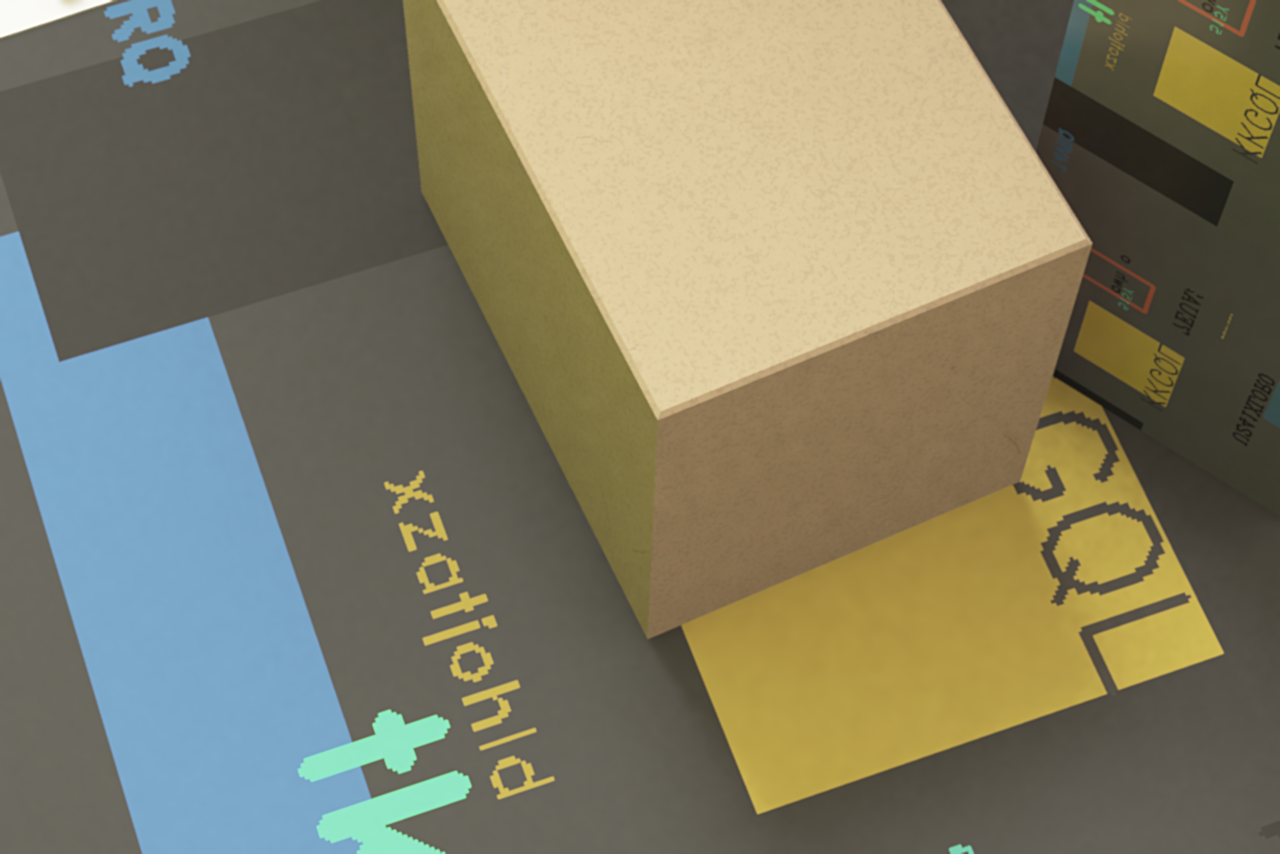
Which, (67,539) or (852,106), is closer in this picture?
(852,106)

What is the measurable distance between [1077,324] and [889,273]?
0.079m

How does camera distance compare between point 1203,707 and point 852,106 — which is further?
point 1203,707

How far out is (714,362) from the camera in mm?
426

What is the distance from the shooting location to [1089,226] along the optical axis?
476 millimetres

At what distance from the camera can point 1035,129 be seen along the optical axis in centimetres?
54.7

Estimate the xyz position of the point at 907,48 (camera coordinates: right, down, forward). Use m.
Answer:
(0.043, -0.060, 0.453)

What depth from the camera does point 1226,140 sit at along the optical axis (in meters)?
0.435

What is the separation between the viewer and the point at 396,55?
21.75 inches

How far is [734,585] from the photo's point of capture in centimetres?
49.2

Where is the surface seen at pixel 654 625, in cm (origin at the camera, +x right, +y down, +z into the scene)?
(0.2, 3.4, 49.2)

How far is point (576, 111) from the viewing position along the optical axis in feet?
1.466

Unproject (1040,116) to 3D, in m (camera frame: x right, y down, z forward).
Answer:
(0.077, -0.060, 0.548)

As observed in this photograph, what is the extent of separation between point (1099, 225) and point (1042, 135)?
2.0 cm

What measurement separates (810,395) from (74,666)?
0.143 meters

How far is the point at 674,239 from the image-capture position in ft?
1.431

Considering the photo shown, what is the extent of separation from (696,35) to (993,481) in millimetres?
104

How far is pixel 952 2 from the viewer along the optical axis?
22.06 inches

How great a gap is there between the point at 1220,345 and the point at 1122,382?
3.1cm

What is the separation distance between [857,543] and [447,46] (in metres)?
0.114
